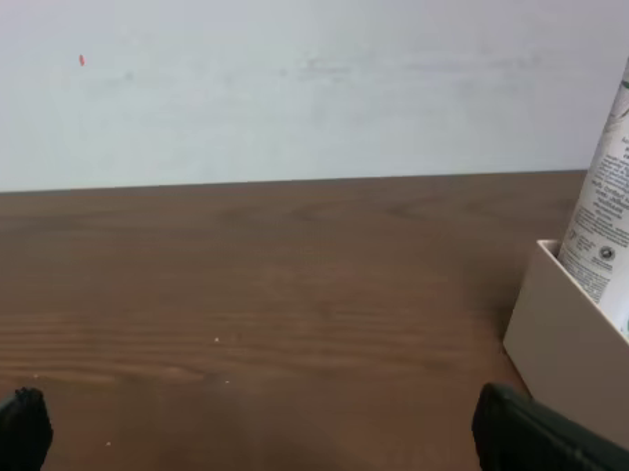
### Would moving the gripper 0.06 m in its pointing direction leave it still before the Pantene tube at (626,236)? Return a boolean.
True

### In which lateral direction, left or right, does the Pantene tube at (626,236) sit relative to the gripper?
Right.

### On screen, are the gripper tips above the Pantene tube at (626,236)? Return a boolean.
False.

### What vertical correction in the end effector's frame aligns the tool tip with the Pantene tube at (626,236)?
Down: 0.022 m.

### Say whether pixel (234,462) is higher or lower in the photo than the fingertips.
Lower.

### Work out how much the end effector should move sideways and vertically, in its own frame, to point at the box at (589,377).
Right: 0.178 m and down: 0.090 m.

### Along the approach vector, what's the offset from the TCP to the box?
0.109 m.

